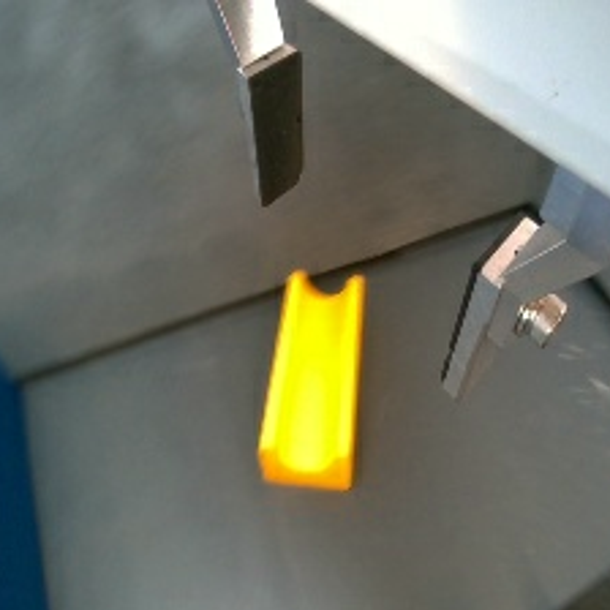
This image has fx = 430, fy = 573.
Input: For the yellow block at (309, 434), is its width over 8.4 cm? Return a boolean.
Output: False
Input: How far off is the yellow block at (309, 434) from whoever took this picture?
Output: 237 mm.
